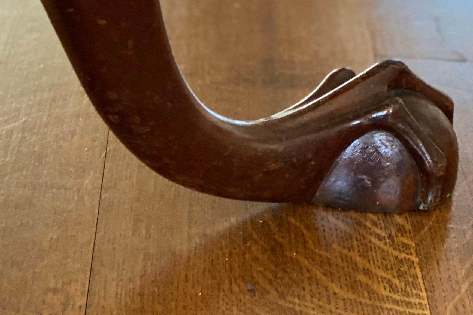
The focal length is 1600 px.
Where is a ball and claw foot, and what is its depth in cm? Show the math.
Location: (394, 147)
Endpoints: (375, 213), (415, 75)
Span in the image = sqrt((415 - 375)^2 + (213 - 75)^2) = 144 px
Actual span ≈ 5.0 cm
Depth = focal length * actual span / span in the image = 1600 * 5.0 / 144 = 55.6 cm
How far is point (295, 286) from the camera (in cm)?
52.7
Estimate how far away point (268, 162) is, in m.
0.537
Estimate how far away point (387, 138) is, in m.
0.555
